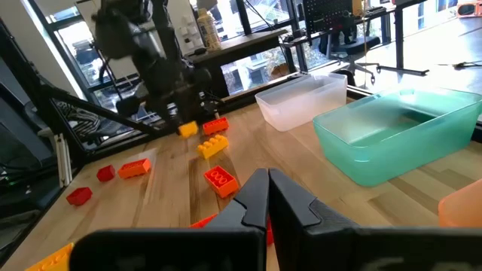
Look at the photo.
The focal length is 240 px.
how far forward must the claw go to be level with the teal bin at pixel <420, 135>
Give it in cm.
about 18.0 centimetres
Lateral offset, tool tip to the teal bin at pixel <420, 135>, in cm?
right 20.0 centimetres
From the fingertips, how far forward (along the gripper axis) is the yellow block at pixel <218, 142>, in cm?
about 40.2 centimetres
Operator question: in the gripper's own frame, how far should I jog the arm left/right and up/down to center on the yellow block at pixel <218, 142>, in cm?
left 7.2 centimetres; down 14.7 centimetres
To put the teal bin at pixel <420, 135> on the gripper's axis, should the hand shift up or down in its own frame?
down
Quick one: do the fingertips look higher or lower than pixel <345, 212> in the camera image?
higher
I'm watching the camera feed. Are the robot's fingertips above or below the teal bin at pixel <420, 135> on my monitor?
below
